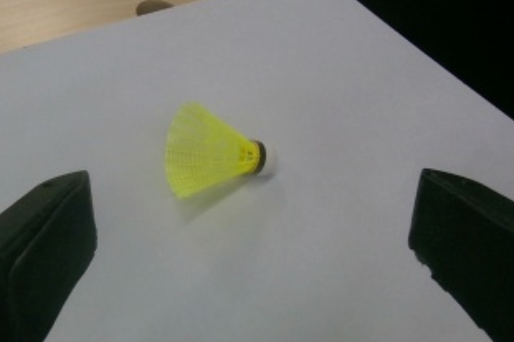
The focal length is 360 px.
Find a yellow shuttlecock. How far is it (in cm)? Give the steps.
Location: (195, 159)
Edge pixels: (204, 108), (224, 178)
Apparent size = √((224 − 204)² + (178 − 108)²) = 73 px
True size ≈ 5.1 cm
Depth = focal length × true size / apparent size = 360 × 5.1 / 73 = 25.2 cm
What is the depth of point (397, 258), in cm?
27.4
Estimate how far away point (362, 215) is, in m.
0.288
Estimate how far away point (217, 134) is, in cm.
24.1
